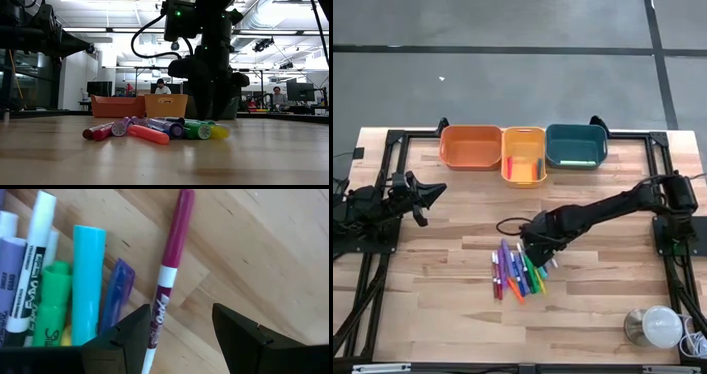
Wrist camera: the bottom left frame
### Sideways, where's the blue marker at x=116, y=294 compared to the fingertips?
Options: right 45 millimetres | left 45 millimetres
left 45 millimetres

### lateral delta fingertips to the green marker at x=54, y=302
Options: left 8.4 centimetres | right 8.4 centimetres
left 8.4 centimetres

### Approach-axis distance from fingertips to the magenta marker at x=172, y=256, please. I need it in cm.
1.0 centimetres

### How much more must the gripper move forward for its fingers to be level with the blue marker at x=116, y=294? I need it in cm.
0.5 centimetres

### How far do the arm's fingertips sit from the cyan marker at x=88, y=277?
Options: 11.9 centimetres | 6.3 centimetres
6.3 centimetres

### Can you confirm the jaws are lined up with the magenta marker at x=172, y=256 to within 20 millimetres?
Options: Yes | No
No

